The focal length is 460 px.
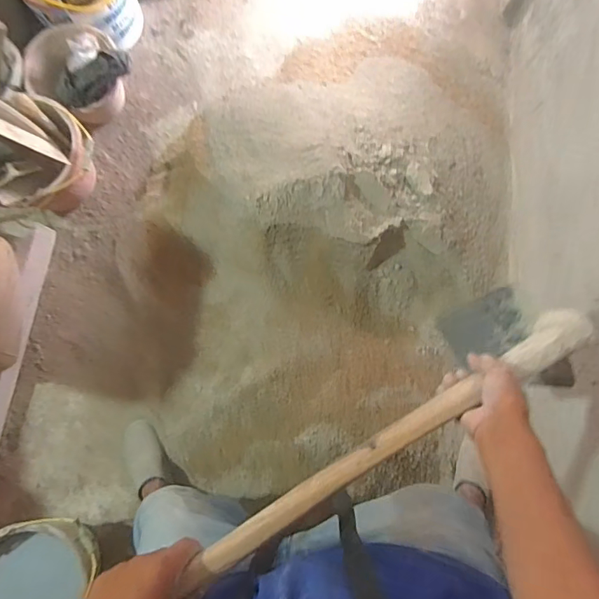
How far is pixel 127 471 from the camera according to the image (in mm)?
1203

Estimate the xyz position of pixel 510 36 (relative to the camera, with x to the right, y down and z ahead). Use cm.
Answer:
(63.8, -79.9, 132.0)

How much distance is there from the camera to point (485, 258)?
123.3cm

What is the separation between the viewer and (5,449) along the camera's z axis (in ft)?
4.004

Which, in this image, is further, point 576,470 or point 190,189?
point 190,189

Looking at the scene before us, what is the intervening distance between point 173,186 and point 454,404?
100.0cm

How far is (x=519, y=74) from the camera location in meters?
1.273

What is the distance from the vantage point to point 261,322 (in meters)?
1.128

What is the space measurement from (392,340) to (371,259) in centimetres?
21.8

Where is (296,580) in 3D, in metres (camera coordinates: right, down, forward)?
(-0.003, 0.258, 0.448)

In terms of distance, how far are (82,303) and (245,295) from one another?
17.80 inches

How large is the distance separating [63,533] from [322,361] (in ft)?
2.132

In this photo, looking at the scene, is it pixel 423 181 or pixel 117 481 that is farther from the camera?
pixel 117 481

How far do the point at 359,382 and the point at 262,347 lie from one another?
241 millimetres

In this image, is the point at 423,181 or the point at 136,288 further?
the point at 136,288

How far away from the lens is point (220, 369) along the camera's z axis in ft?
3.752

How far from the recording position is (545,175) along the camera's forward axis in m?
1.070

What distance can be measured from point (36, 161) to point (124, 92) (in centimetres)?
40.2

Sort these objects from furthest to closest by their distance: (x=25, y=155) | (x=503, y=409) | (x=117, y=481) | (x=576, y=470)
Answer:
(x=117, y=481), (x=25, y=155), (x=576, y=470), (x=503, y=409)

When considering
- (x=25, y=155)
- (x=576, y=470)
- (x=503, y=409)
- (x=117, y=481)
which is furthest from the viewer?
(x=117, y=481)

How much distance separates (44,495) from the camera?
1.183m

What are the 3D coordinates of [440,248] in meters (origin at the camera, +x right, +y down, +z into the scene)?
(0.359, -0.135, 1.154)

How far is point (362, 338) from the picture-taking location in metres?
1.165
